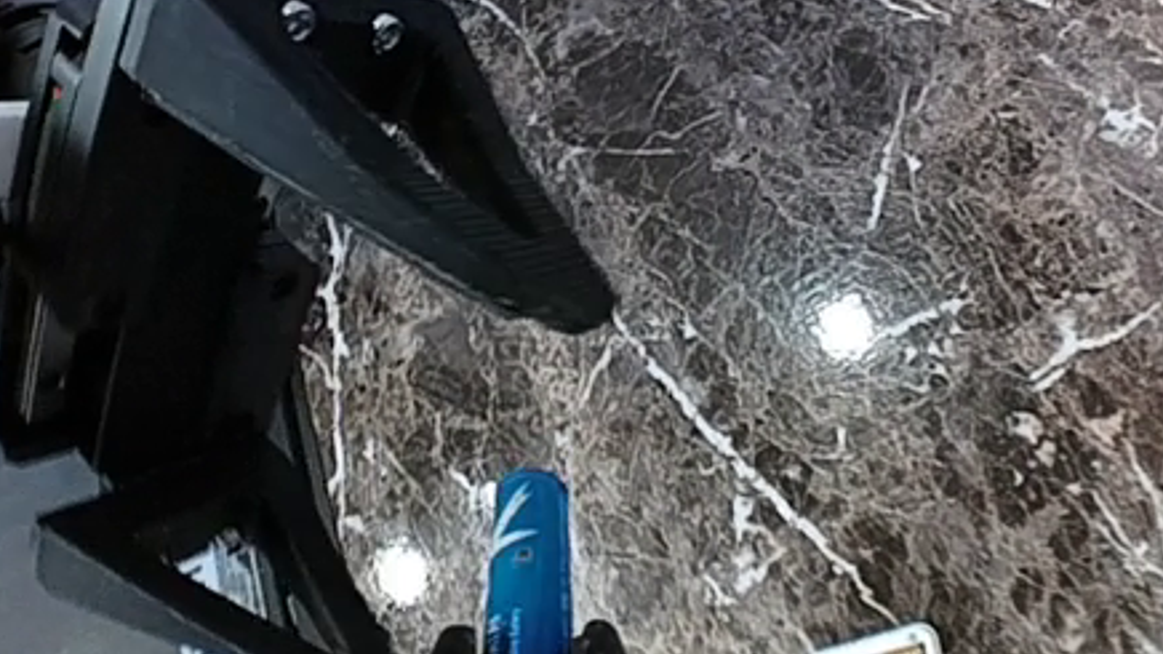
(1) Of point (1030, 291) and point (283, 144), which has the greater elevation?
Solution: point (283, 144)
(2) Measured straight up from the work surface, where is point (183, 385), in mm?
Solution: 269 millimeters
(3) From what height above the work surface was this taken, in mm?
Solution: 396 millimeters
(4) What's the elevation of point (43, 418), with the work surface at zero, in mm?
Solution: 290 millimeters
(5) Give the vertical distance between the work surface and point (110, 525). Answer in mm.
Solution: 276 millimeters
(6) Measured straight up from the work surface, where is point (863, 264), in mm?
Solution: 0 millimeters
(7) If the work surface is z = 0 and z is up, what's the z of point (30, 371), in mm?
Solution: 300 millimeters
